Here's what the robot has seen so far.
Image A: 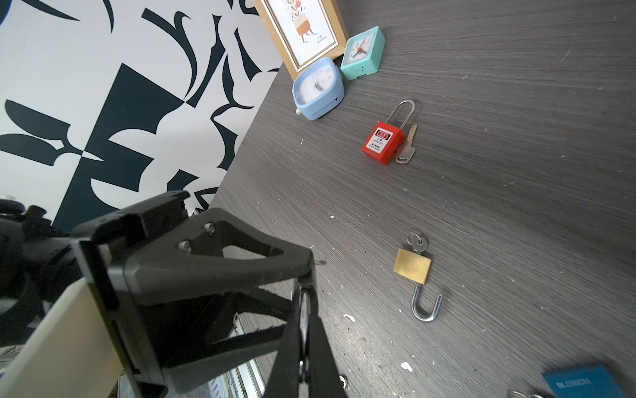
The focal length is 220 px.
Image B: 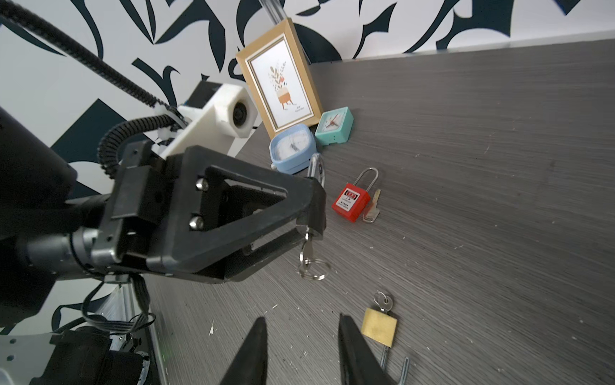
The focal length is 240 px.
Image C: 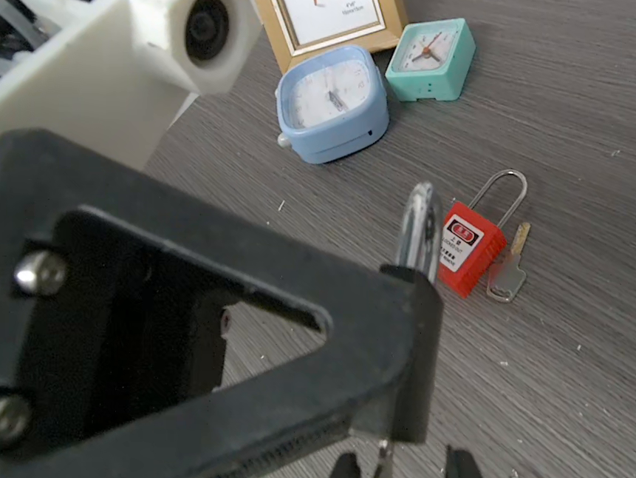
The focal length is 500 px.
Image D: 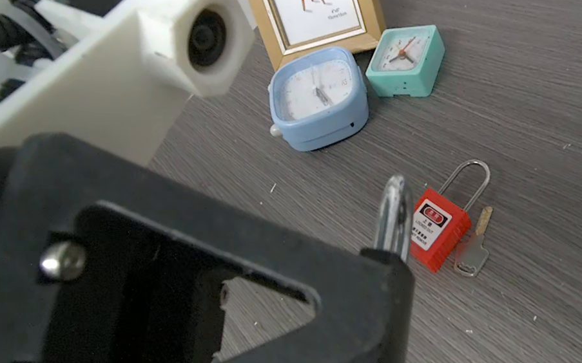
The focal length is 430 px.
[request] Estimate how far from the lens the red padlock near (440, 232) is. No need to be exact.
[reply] 29 centimetres.
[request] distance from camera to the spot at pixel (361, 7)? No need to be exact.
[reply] 44 centimetres.
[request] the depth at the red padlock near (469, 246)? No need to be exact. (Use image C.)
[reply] 30 centimetres.
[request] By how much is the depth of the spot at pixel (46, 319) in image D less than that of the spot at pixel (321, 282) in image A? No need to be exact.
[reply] 24 centimetres.
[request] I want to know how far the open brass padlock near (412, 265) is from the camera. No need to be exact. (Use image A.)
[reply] 25 centimetres.
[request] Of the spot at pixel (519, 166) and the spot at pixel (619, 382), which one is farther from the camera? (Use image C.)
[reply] The spot at pixel (519, 166).
